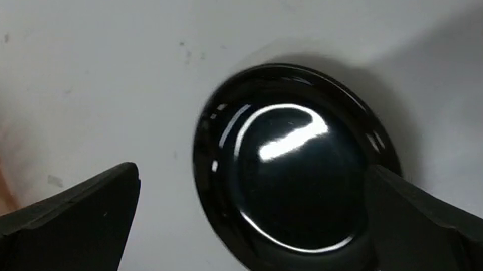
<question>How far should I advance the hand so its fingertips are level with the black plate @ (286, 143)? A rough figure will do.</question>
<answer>7 cm</answer>
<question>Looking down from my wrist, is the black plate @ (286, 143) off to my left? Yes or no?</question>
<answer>No</answer>
